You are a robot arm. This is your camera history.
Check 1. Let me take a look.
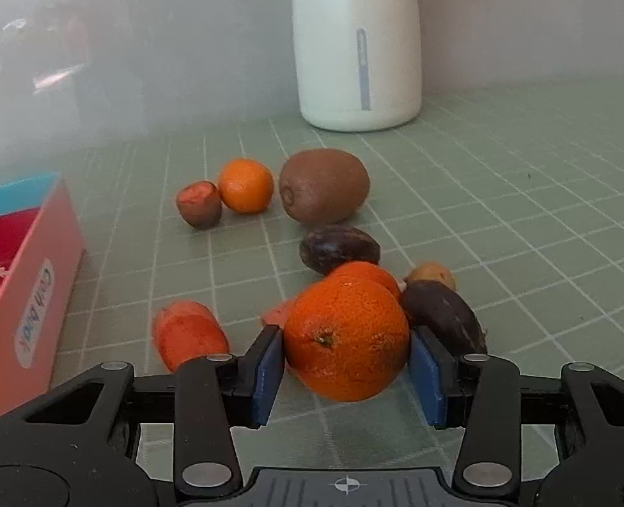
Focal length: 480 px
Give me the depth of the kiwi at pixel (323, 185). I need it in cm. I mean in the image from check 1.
28.9cm

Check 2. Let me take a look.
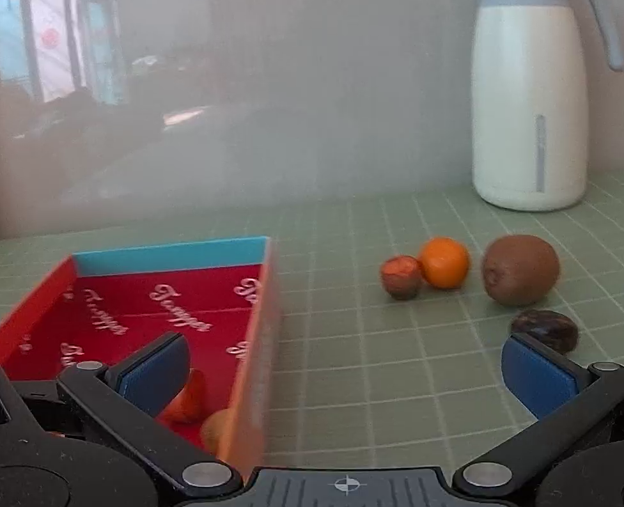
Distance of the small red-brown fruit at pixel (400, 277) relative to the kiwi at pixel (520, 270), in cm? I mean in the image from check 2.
8.5cm

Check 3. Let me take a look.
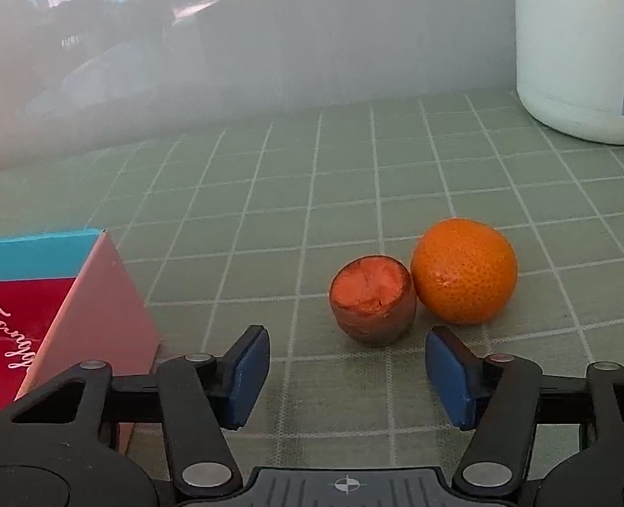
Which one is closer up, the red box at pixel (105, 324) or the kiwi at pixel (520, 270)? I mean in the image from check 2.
the kiwi

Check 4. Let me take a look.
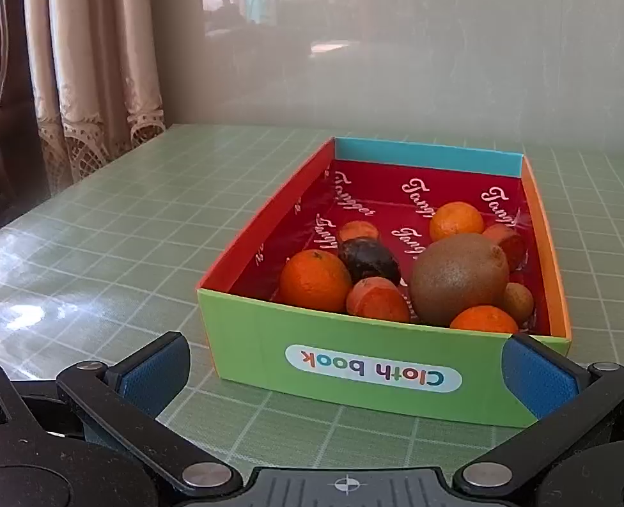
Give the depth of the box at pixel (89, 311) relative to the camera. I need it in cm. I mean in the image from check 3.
14.3cm

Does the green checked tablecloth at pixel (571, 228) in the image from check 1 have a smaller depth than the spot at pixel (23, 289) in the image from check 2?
yes

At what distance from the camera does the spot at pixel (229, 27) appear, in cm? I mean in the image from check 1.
49.2cm

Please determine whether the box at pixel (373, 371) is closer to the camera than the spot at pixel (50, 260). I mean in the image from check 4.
yes

